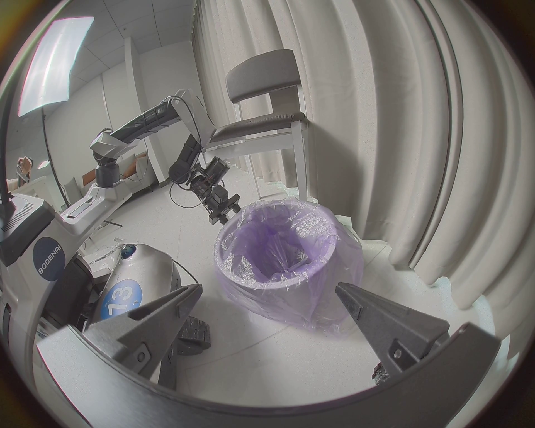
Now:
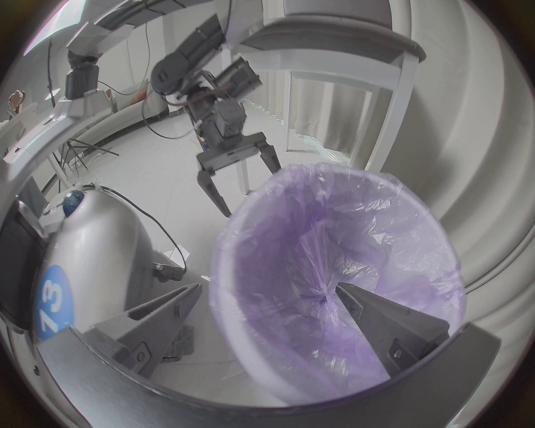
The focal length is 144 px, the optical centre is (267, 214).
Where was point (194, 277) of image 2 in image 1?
[208, 298]
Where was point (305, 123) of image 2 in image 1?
[269, 172]
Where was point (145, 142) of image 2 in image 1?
[146, 210]
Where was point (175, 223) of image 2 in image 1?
[187, 268]
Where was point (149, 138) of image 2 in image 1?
[148, 206]
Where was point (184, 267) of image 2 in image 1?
hidden
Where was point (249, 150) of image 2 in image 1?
[226, 208]
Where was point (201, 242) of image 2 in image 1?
[209, 275]
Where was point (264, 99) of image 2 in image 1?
[237, 159]
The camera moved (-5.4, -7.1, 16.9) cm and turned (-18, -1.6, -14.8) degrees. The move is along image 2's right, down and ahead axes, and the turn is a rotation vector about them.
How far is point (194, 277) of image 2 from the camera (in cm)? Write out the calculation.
Same point in image 1: (208, 298)
Lens distortion: too large to triangulate
Depth ≈ 29.9 cm
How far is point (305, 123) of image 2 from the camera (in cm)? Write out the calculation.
Same point in image 1: (269, 172)
Lens distortion: too large to triangulate
Depth ≈ 74.5 cm
